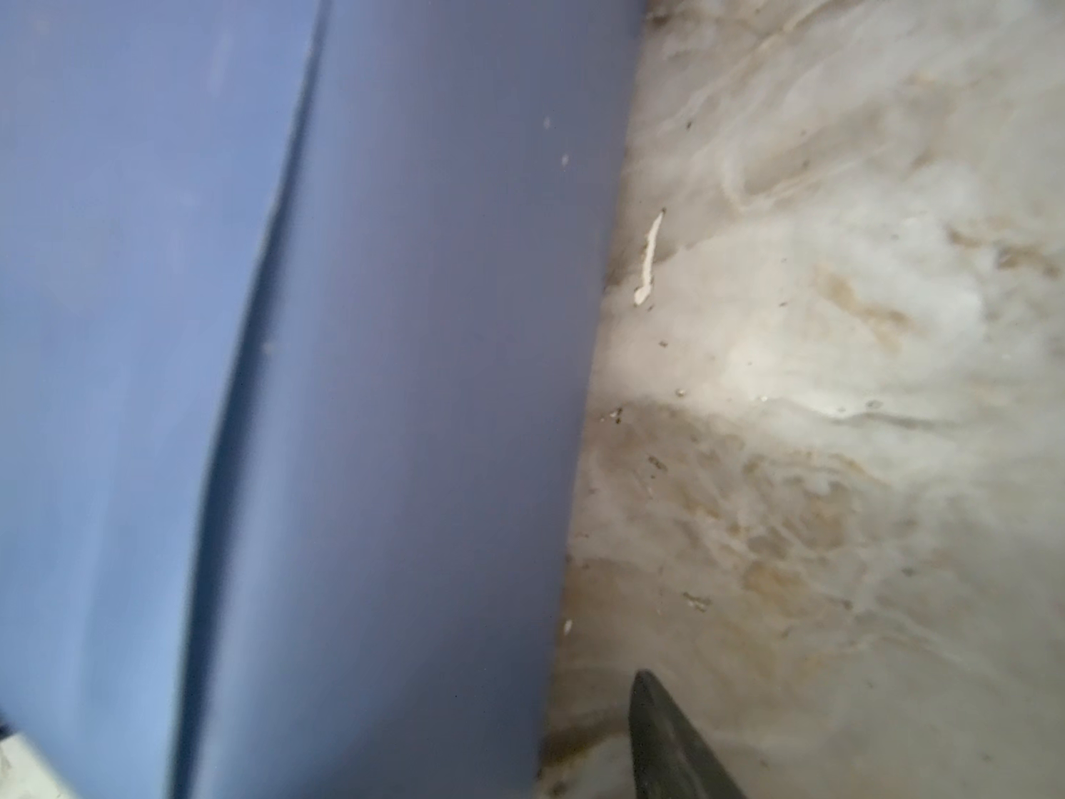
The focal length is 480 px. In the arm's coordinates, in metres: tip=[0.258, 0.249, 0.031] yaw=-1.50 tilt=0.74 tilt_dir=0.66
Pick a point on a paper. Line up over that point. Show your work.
Paper: at (56, 372)
Where the gripper would land: (533, 674)
Error right in the image ≈ -0.021 m
Error up in the image ≈ 0.051 m
Image right, in the arm's axes = (cos(yaw), sin(yaw)) = (cos(-1.50), sin(-1.50)) = (0.071, -0.997)
Image up, in the arm's axes = (-sin(yaw), cos(yaw)) = (0.997, 0.071)
Move = error right × image right + error up × image up = -0.021 × (0.071, -0.997) + 0.051 × (0.997, 0.071) = (0.049, 0.025) m
Target = tip + move = (0.258, 0.249) + (0.049, 0.025) = (0.307, 0.274) m
Distance to move = √(0.049² + 0.025²) = 0.055 m
Already lined up (within 0.02 m)? 0.055 ≥ 0.02, so no
